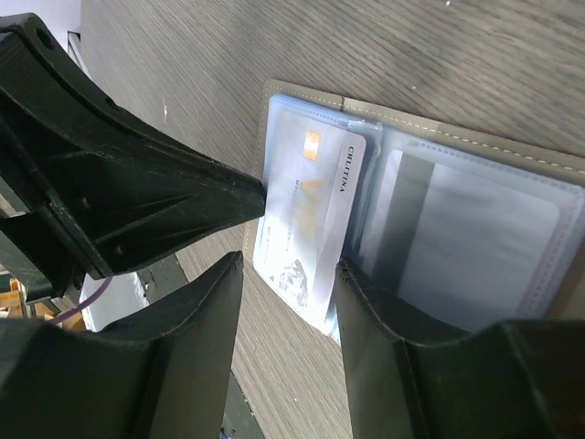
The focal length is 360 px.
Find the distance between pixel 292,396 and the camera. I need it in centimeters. 20.2
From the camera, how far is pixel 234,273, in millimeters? 128
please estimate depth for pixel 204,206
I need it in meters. 0.168
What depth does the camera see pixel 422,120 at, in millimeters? 120
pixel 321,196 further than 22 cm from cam no
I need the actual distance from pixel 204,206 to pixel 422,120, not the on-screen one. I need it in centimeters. 10.2
